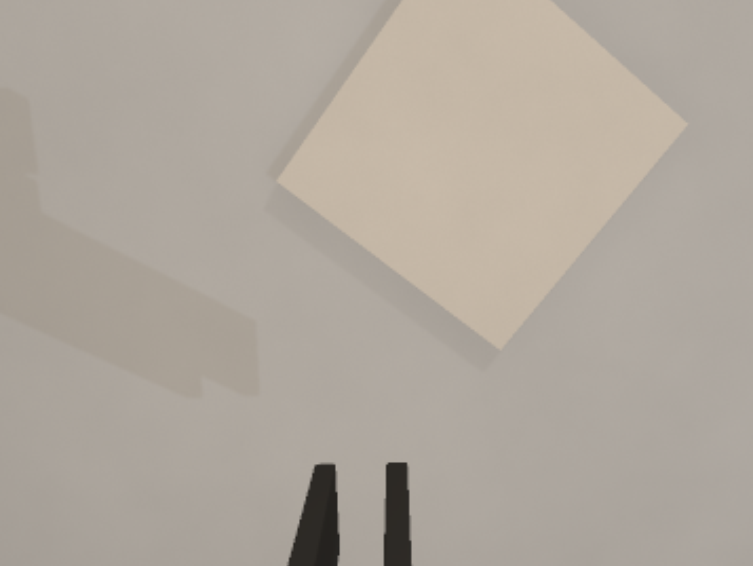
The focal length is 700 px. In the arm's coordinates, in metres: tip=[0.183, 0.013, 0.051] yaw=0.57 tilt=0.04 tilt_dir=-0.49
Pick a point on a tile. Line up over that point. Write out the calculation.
Tile: at (481, 142)
Where the gripper would land: (366, 426)
Gap right in the picture ≈ 0.036 m
Gap up in the picture ≈ 0.085 m
Picture right, in the arm's axes = (cos(yaw), sin(yaw)) = (cos(0.57), sin(0.57)) = (0.842, 0.540)
Picture up, in the arm's axes = (-sin(yaw), cos(yaw)) = (-0.540, 0.842)
Move = gap right * picture right + gap up * picture up = 0.036 * (0.842, 0.540) + 0.085 * (-0.540, 0.842) = (-0.016, 0.091) m
New position = tip + move = (0.183, 0.013) + (-0.016, 0.091) = (0.167, 0.104) m
Length of the move = sqrt((-0.016)^2 + 0.091^2) = 0.092 m
Lined up before moving (within 0.02 m)? 0.092 >= 0.02, so no
